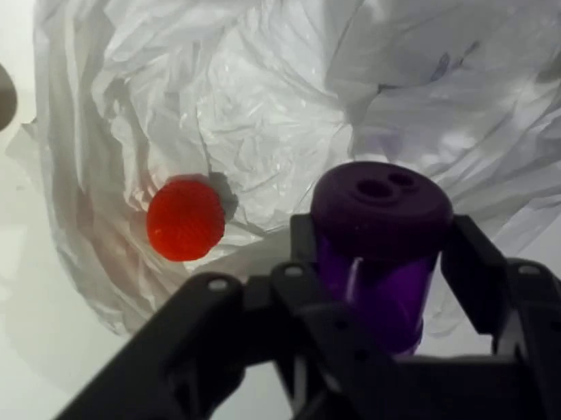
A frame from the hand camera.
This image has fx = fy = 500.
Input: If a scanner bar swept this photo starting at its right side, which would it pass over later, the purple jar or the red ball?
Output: the red ball
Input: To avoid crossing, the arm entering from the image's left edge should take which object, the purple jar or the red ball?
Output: the red ball
